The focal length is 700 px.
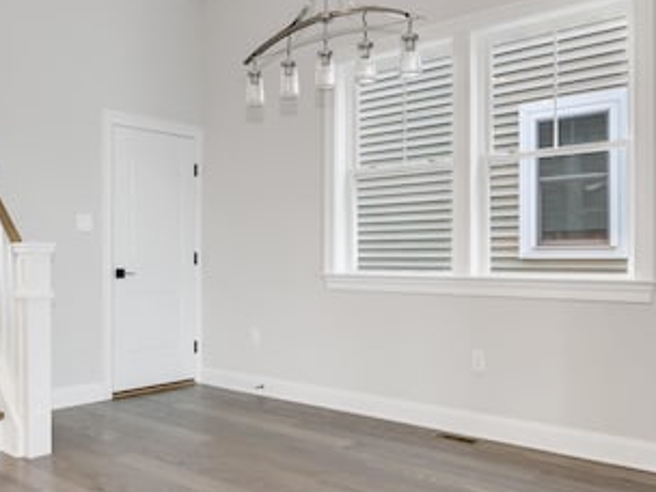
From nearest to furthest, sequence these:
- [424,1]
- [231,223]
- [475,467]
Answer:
[475,467]
[424,1]
[231,223]

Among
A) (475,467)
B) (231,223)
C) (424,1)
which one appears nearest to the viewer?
(475,467)

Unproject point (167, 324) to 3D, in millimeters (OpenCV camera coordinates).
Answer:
(-1281, 625, 5376)

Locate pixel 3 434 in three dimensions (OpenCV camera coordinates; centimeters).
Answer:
(-177, 103, 358)

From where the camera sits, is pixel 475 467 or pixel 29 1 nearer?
pixel 475 467

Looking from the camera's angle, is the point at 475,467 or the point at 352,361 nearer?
the point at 475,467

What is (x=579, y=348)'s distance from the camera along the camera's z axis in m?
3.82

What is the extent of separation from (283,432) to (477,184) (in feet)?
6.12

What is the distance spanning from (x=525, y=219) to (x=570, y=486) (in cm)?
146

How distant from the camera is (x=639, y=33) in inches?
145

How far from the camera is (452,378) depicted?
425 cm

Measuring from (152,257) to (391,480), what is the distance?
2.76 metres

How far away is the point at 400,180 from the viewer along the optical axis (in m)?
4.62

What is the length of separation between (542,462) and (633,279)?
3.37ft

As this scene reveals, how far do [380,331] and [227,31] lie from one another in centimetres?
272

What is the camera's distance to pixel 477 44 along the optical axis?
423cm

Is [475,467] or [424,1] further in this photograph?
[424,1]

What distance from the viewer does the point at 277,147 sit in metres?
5.16

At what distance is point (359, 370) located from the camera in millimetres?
4676

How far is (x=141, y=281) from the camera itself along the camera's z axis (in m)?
5.19

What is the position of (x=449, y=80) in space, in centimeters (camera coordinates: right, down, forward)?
(72, -100, 439)

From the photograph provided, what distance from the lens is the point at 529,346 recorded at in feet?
13.0

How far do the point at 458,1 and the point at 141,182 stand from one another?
2.56m
